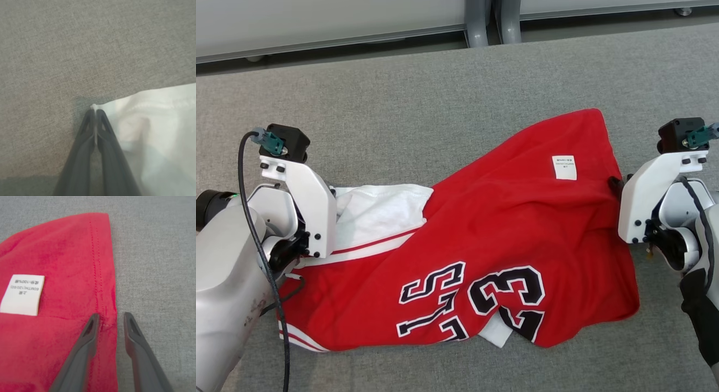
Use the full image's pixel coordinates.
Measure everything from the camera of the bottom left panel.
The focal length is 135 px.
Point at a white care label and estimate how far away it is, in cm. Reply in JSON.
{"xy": [22, 295], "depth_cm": 10.2}
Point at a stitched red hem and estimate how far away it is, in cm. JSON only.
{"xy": [107, 285], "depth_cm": 10.5}
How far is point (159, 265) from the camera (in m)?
0.119
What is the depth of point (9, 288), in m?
0.104
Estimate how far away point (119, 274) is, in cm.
11.8
